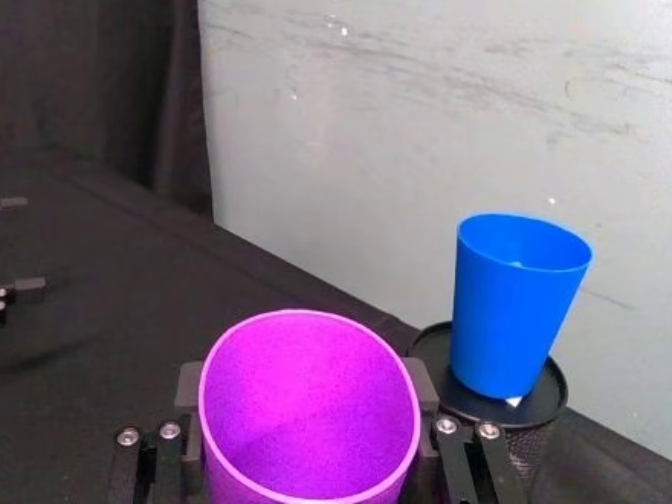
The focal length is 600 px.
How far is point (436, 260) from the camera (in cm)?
81.1
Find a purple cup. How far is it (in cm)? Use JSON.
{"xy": [309, 407], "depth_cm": 16.7}
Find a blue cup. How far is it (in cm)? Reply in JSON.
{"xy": [498, 284], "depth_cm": 27.9}
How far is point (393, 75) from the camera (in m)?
0.78
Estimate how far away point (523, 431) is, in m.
0.29
